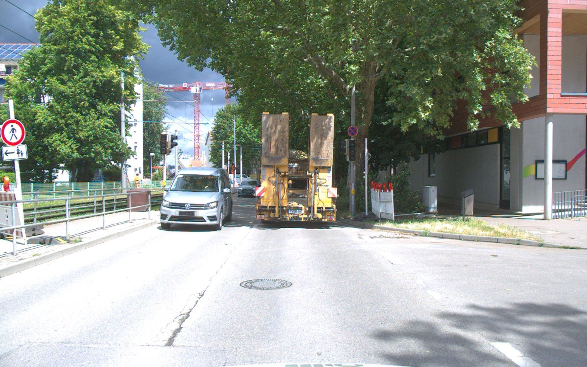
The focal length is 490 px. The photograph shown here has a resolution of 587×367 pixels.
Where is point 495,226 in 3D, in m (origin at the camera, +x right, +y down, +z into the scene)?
(5.62, 1.25, 14.09)

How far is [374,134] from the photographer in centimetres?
2483

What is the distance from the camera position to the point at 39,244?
9.68 metres

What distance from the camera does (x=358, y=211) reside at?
20743 mm

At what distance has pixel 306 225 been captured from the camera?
16.3 meters

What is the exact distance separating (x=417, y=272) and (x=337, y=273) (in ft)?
4.58

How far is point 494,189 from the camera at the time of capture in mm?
22908

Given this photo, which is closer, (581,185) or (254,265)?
(254,265)

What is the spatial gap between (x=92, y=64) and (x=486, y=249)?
3417 centimetres

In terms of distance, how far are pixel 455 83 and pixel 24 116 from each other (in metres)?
30.9

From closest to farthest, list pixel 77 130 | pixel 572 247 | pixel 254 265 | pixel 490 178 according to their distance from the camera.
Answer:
1. pixel 254 265
2. pixel 572 247
3. pixel 490 178
4. pixel 77 130

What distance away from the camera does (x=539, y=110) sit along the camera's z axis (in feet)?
58.1

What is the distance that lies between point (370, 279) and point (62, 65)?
36524mm

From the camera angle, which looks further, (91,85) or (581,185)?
(91,85)

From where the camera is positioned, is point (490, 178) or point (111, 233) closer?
point (111, 233)

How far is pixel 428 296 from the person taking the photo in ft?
21.6

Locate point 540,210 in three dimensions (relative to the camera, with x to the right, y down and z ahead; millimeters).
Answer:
(9620, 1150, 19647)

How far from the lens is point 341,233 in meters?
13.8

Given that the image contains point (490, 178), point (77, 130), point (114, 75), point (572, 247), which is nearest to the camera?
point (572, 247)

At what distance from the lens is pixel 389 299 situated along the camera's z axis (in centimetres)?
641

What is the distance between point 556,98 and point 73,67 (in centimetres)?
3453

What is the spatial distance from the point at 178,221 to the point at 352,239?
555cm

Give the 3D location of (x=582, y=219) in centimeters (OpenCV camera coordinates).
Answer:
(939, 121, 1632)
